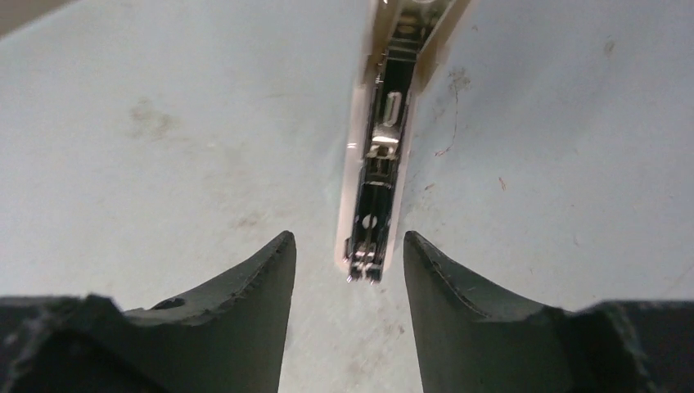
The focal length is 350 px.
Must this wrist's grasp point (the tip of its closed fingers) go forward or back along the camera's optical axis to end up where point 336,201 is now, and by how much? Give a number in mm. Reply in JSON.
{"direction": "forward", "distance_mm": 31}

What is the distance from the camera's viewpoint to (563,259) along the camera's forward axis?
0.191 meters

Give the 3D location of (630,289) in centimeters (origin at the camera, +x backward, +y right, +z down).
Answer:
(-19.7, 15.8, 5.2)

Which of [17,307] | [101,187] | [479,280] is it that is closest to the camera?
[17,307]

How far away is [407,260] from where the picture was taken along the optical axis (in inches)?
5.25

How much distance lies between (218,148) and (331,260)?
0.082m

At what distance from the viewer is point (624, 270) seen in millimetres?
193

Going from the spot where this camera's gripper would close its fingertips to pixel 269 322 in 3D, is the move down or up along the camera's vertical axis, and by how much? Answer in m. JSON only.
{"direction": "down", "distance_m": 0.018}

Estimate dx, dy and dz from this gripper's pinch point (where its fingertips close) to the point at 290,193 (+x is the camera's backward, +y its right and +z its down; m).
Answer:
(-0.030, -0.029, -0.020)

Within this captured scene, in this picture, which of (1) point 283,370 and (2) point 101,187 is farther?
(1) point 283,370

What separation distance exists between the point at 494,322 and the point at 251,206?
0.148 m

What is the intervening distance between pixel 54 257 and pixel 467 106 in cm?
23.0

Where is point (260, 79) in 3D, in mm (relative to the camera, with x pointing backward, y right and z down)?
(-164, -42, -55)

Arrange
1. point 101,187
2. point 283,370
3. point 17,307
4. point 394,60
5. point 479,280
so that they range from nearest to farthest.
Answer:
point 17,307 < point 479,280 < point 394,60 < point 101,187 < point 283,370

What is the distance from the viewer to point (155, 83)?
0.164 m

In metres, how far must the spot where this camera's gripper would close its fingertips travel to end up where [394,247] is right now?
0.047

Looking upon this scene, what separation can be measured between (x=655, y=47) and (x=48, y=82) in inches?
11.18

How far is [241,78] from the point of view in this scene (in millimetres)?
164

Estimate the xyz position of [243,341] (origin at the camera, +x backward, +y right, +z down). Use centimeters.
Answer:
(-7.8, -2.4, 3.2)

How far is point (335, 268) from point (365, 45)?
4.46 inches

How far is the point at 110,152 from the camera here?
0.173m

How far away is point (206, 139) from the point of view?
172 millimetres

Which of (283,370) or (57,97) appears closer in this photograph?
(57,97)

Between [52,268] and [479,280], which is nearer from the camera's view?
[479,280]

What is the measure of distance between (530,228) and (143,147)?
20.2cm

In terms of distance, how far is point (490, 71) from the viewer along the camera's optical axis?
16.5cm

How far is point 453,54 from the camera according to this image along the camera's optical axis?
0.162 meters
